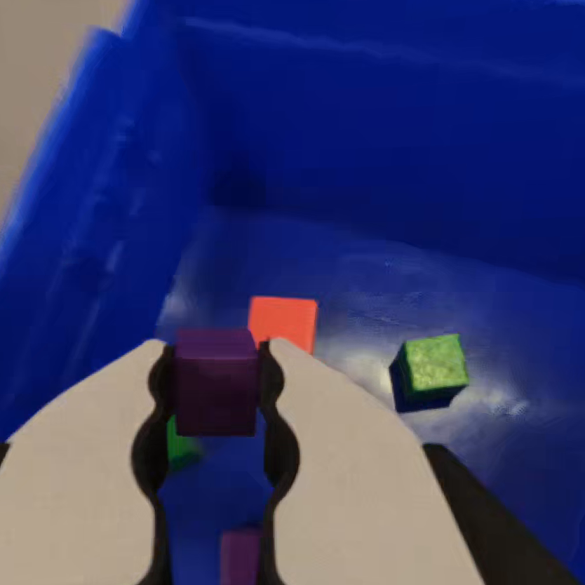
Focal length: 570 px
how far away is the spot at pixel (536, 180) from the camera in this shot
23.3cm

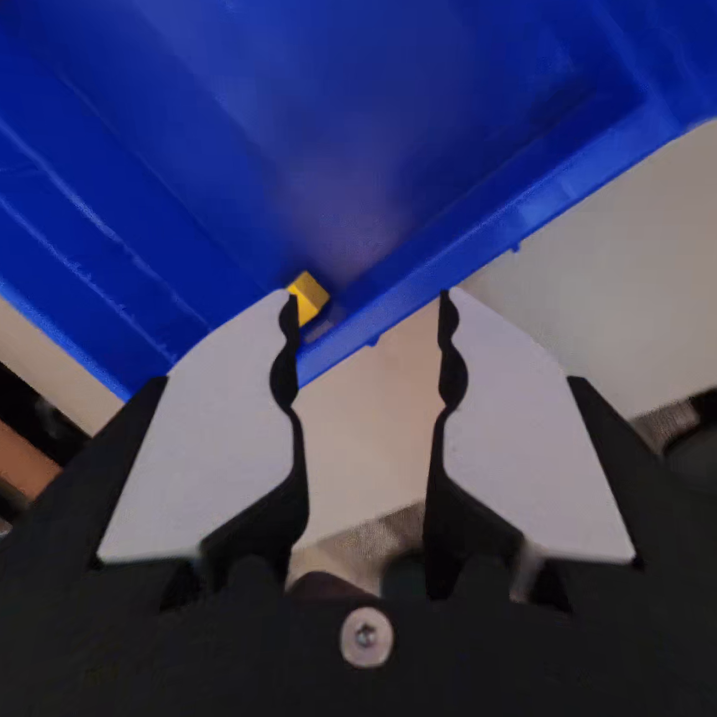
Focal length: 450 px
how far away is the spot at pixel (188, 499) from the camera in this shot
7.1cm

